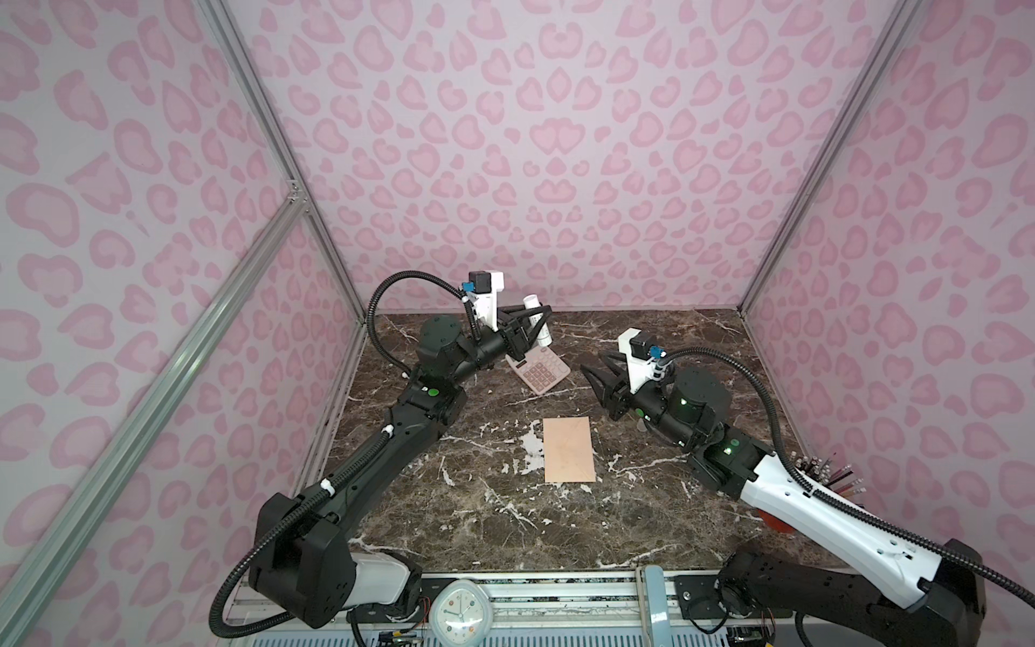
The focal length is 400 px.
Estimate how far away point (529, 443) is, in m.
0.958
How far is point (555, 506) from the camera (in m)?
0.862
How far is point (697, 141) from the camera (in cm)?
89.9
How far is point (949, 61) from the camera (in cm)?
65.8
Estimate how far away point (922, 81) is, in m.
0.707
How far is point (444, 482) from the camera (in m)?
0.894
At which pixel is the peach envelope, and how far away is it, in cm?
(569, 456), 92.9 cm
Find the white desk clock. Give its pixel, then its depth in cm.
(461, 615), 70.4 cm
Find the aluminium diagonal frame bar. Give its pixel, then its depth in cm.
(120, 461), 51.3 cm
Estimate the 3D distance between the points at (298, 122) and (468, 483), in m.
0.858
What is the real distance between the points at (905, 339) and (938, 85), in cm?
43.6
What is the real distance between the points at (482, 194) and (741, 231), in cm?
68.4
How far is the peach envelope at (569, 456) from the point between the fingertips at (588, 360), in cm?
33.3
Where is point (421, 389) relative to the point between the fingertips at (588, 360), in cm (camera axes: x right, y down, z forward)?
-25.8, 3.7, -9.7
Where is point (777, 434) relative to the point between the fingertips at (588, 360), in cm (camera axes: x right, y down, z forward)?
19.0, 7.7, -21.8
